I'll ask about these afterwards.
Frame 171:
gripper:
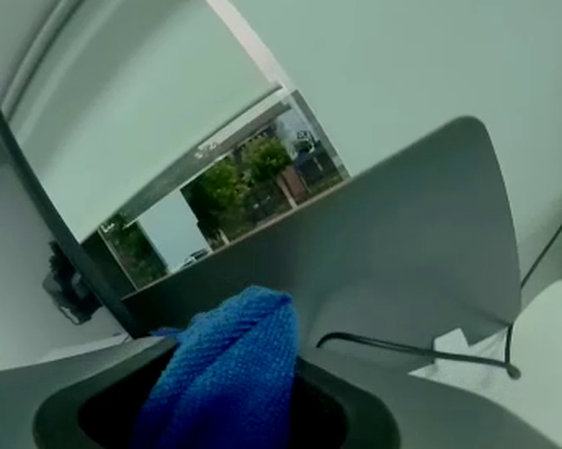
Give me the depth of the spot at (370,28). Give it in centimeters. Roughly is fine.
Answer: 38 centimetres
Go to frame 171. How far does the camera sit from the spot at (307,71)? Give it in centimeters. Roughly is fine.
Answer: 41 centimetres
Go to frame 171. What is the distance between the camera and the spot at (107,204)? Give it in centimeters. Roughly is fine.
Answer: 54 centimetres
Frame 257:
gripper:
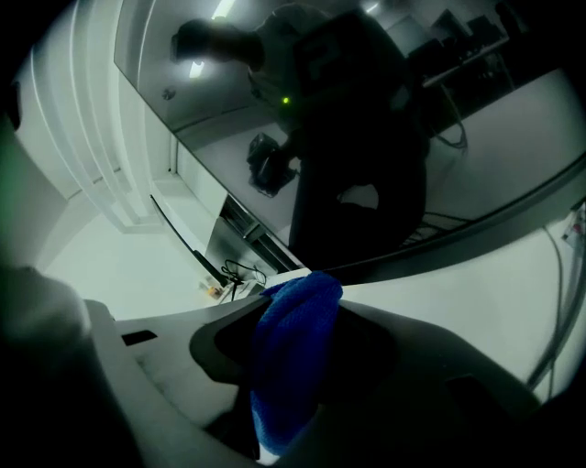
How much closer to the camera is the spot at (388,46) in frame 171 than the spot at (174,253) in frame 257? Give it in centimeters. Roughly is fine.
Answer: 57 centimetres
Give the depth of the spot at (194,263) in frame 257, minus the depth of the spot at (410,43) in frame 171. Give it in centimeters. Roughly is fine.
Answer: 63 centimetres
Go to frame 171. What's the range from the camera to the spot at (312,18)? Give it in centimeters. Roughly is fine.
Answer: 38 centimetres
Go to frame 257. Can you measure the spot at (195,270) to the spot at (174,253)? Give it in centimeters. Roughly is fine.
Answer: 23 centimetres
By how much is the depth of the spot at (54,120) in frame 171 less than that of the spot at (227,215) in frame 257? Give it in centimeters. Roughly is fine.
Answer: 60 centimetres
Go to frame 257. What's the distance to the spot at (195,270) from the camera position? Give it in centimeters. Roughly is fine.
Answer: 99 centimetres
